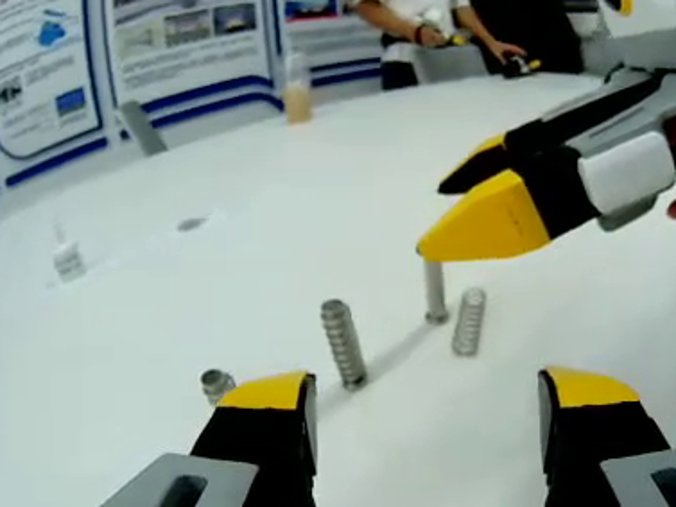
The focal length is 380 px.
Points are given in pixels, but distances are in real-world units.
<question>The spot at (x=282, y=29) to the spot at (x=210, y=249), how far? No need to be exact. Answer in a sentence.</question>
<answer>In the real scene, the spot at (x=282, y=29) and the spot at (x=210, y=249) are separated by 2105 mm, point to point.</answer>
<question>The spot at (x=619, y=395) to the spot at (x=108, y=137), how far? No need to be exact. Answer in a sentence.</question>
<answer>In the real scene, the spot at (x=619, y=395) and the spot at (x=108, y=137) are separated by 2239 mm, point to point.</answer>
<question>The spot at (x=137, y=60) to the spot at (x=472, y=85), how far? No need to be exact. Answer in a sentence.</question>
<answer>In the real scene, the spot at (x=137, y=60) and the spot at (x=472, y=85) are separated by 1709 mm, point to point.</answer>
